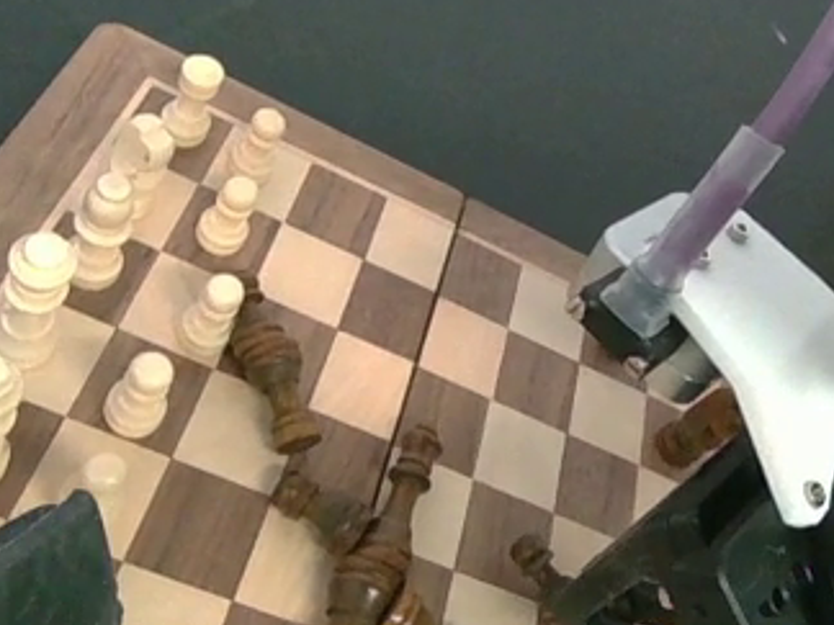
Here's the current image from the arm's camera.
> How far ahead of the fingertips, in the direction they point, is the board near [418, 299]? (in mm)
231
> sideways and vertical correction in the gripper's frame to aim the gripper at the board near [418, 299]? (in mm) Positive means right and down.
(-49, 105)
